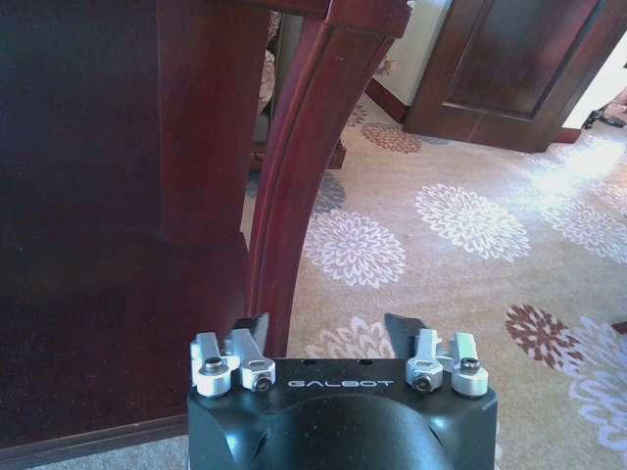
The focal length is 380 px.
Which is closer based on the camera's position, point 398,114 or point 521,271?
point 521,271

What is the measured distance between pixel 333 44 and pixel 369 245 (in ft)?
2.873

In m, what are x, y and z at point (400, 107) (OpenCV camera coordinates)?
(0.456, -0.659, 1.933)

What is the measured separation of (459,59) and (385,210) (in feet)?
2.933

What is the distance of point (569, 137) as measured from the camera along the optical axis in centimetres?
236.3

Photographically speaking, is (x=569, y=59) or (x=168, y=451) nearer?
(x=168, y=451)

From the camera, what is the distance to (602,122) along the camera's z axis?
2901 millimetres

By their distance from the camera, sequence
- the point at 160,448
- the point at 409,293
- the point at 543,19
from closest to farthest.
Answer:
the point at 160,448 < the point at 409,293 < the point at 543,19

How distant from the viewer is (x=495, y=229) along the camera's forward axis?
138.2 cm

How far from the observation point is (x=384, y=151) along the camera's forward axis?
1699 mm

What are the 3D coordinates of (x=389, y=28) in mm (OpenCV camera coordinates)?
(64, -167, 305)

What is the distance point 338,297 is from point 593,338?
2.419ft

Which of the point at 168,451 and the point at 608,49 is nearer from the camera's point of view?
the point at 168,451

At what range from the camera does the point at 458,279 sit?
112.3 centimetres

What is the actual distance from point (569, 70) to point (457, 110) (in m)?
0.583

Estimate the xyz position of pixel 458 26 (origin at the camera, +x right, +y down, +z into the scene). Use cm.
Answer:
(63.2, -89.4, 161.5)

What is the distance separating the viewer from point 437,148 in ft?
5.985

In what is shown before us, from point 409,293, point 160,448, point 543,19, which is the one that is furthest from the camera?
point 543,19

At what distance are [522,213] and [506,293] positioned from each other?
0.545 meters

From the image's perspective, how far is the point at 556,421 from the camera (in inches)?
32.69

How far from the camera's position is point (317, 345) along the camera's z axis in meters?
0.843

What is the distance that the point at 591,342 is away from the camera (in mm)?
1048

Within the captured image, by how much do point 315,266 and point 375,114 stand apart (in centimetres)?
123.2
